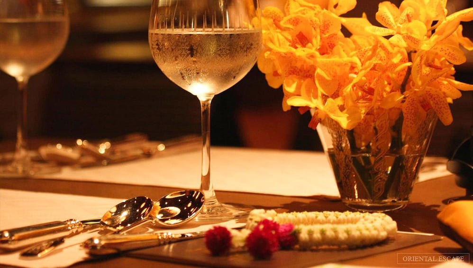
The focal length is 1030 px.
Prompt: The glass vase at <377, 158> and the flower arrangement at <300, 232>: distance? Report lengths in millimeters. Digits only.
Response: 160

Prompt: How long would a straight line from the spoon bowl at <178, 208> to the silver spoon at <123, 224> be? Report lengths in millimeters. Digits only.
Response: 51

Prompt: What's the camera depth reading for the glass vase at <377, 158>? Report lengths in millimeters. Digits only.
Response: 847

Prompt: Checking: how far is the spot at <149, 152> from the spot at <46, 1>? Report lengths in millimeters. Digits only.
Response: 224

